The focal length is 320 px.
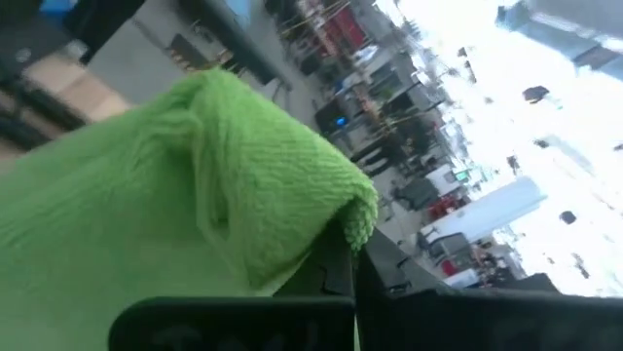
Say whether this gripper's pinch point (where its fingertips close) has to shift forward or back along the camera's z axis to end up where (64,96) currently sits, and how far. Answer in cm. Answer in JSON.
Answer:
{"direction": "forward", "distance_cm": 27.9}

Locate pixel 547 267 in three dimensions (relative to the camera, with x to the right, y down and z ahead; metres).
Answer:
(3.335, 1.298, 4.453)

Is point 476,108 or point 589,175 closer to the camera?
point 589,175

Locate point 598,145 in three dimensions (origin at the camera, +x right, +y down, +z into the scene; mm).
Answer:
(3510, -380, 3852)

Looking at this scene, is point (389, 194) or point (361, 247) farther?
point (389, 194)

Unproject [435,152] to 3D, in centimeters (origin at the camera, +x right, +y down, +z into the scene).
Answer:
(198.2, -39.1, 512.3)

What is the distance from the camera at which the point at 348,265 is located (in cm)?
7.2

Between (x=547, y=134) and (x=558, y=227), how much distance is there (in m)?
1.344

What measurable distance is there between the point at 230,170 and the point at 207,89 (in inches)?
1.14

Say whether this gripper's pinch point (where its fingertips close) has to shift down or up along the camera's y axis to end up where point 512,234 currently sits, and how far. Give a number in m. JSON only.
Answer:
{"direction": "down", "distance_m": 0.862}

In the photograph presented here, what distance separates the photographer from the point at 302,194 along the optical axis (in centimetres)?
9.0

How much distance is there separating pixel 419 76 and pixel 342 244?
205.30 inches

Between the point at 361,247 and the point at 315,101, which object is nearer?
the point at 361,247

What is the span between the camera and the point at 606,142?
12.306 feet

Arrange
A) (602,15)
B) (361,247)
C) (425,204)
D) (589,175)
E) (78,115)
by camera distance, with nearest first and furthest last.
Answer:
(361,247) → (78,115) → (602,15) → (589,175) → (425,204)

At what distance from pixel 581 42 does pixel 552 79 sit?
50.8 cm

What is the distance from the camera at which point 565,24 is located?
364.2cm

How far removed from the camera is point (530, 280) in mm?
2811

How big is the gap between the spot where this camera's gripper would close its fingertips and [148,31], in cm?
300.6

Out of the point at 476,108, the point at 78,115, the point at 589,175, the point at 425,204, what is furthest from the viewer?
the point at 425,204

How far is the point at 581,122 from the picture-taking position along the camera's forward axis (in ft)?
12.832

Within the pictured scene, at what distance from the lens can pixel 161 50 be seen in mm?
2574

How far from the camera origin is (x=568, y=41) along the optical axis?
3.699 metres

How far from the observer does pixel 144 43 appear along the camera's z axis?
2.430 m

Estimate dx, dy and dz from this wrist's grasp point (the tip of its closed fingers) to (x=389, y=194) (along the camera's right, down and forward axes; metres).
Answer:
(1.305, 0.291, 5.354)

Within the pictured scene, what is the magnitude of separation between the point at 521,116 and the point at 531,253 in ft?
6.590

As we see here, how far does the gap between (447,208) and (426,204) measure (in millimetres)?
345
